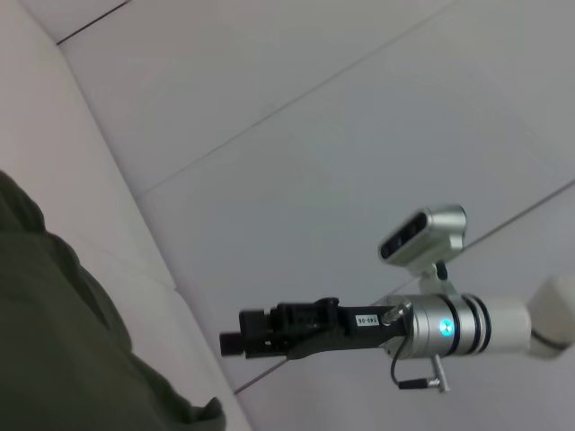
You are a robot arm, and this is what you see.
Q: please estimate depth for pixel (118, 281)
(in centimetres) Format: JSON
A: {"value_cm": 64.5}
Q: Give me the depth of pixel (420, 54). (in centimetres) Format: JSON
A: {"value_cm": 99.4}
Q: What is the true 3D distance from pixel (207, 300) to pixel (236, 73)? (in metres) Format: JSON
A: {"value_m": 0.441}
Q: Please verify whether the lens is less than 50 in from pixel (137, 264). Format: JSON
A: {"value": true}
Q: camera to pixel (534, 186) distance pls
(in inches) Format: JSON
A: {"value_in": 34.3}
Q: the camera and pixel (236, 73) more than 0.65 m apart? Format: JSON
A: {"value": true}
